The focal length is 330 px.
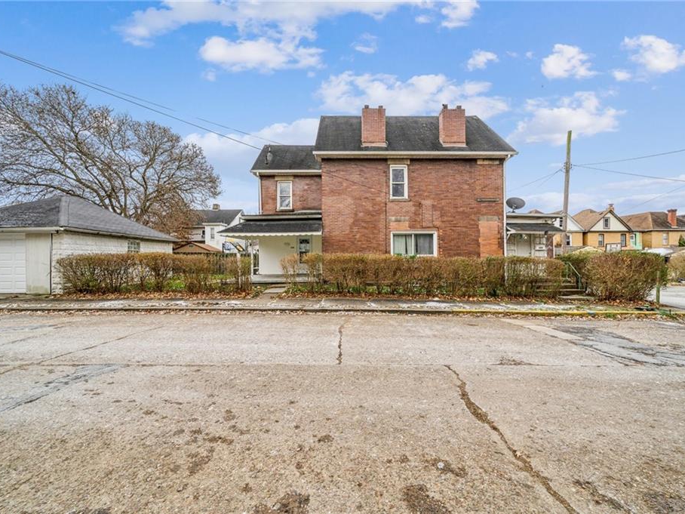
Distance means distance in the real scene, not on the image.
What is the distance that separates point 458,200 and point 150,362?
1446cm

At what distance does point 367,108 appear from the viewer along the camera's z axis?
643 inches

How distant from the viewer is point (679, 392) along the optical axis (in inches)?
149

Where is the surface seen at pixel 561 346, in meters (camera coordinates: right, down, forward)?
(3.93, 1.59, 5.88)

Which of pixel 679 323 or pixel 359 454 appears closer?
pixel 359 454

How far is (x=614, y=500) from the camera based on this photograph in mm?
2037

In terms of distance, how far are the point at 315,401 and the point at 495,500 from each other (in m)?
1.88

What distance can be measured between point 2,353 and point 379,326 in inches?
259

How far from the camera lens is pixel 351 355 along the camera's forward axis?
515 cm

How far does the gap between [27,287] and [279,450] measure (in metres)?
15.1

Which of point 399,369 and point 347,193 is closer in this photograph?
point 399,369

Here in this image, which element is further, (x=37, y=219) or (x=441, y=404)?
(x=37, y=219)

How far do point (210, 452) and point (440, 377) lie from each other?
2785 mm

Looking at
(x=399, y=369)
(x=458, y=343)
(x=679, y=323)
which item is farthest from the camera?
(x=679, y=323)

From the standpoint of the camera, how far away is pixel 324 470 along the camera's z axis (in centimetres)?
232

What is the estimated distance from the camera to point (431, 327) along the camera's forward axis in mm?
7304

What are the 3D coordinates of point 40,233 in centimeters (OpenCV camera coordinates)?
(-1139, -89, 1237)

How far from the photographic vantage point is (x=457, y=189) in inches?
621

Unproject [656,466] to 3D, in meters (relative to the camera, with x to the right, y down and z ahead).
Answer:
(2.32, 1.54, 2.42)

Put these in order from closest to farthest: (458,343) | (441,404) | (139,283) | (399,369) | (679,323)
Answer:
(441,404) < (399,369) < (458,343) < (679,323) < (139,283)

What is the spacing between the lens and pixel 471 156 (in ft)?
51.5

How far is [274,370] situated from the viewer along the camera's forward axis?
4.41 meters

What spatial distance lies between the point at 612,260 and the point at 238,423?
41.6ft
